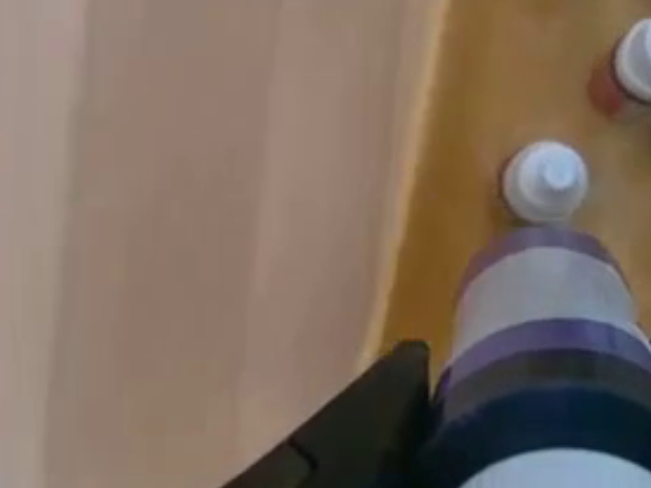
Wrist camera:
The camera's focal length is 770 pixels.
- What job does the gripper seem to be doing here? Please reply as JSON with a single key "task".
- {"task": "apparently handling or reaching for a striped, rounded object near some small white-topped containers"}
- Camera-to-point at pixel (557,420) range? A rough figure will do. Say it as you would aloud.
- Seven centimetres
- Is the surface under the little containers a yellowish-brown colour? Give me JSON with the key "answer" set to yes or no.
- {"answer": "yes"}
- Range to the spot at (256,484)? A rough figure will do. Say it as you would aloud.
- Seven centimetres
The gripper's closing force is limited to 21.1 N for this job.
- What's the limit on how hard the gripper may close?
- 21.1 N
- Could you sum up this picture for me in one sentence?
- A blurry close-up shows a dark gripper finger beside a rounded object banded in purple, white and dark colours, with small white-topped containers on a yellowish-brown surface next to a pale pinkish-beige area.
